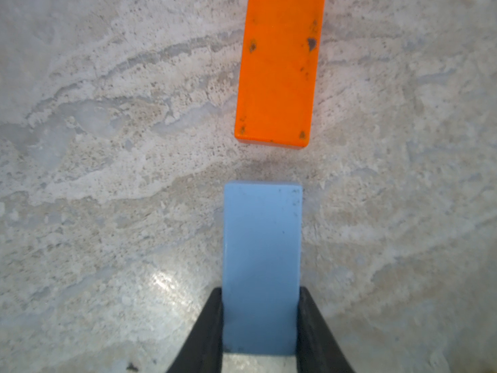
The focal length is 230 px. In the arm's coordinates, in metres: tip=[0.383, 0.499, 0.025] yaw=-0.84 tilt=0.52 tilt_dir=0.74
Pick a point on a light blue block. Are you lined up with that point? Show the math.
Light blue block: pixel (263, 235)
Spot straight below the gripper: (263, 300)
Gap right in the image ≈ 0.000 m
Gap up in the image ≈ 0.028 m
Image right, in the arm's axes = (cos(yaw), sin(yaw)) = (cos(-0.84), sin(-0.84)) = (0.667, -0.745)
Image up, in the arm's axes = (-sin(yaw), cos(yaw)) = (0.745, 0.667)
Move = gap right · image right + gap up · image up = 0.000 · (0.667, -0.745) + 0.028 · (0.745, 0.667) = (0.021, 0.019) m
New position = tip + move = (0.383, 0.499) + (0.021, 0.019) = (0.404, 0.518) m
Length of the move = √(0.021² + 0.019²) = 0.028 m
Lined up (within 0.02 m)? 0.028 ≥ 0.02, so no
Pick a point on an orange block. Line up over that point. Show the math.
Orange block: pixel (278, 67)
Spot straight below the gripper: (263, 300)
Gap right in the image ≈ 0.005 m
Gap up in the image ≈ 0.087 m
Image right, in the arm's axes = (cos(yaw), sin(yaw)) = (cos(-0.84), sin(-0.84)) = (0.667, -0.745)
Image up, in the arm's axes = (-sin(yaw), cos(yaw)) = (0.745, 0.667)
Move = gap right · image right + gap up · image up = 0.005 · (0.667, -0.745) + 0.087 · (0.745, 0.667) = (0.068, 0.054) m
New position = tip + move = (0.383, 0.499) + (0.068, 0.054) = (0.451, 0.553) m
Length of the move = √(0.068² + 0.054²) = 0.087 m
Lined up already (within 0.02 m)? 0.087 ≥ 0.02, so no
